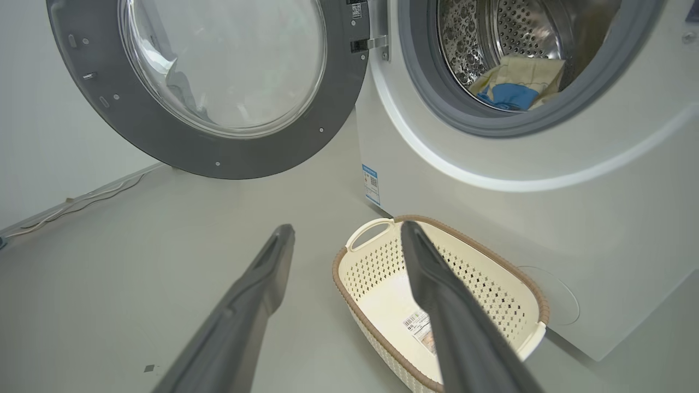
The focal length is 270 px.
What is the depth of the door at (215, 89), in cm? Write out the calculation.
True span ≈ 41.3 cm
Endpoints: (79, 89), (360, 89)
Span in the image = 360 - 79 = 281 px
Depth = focal length × true span / span in the image = 270 × 41.3 / 281 = 39.7 cm
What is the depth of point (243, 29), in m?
0.37
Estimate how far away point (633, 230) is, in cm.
27.1
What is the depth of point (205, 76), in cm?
38.7
